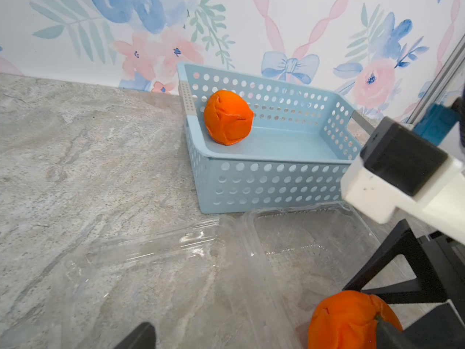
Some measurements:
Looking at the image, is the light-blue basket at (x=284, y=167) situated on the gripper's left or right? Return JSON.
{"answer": "right"}
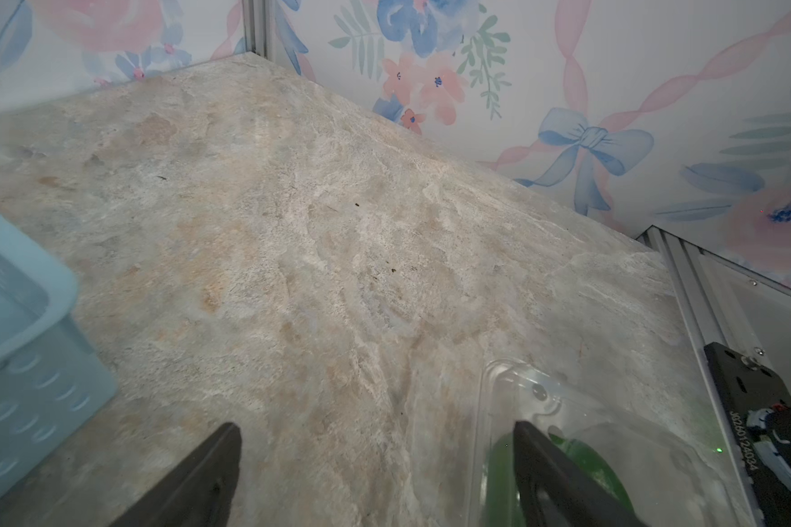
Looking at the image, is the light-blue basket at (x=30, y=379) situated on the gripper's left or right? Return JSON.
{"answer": "left"}
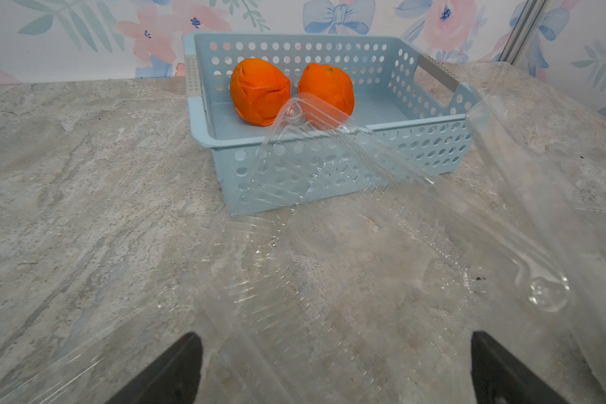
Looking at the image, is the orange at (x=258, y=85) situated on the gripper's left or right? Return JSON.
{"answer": "left"}
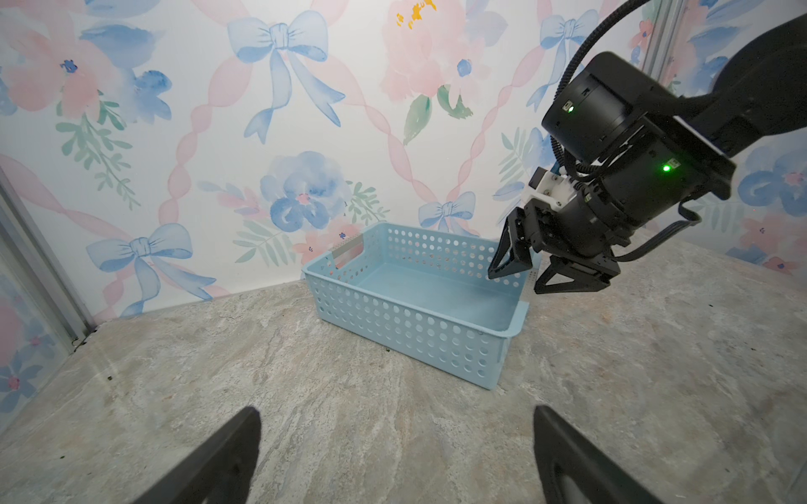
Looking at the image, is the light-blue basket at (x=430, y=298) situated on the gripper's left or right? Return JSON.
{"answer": "right"}
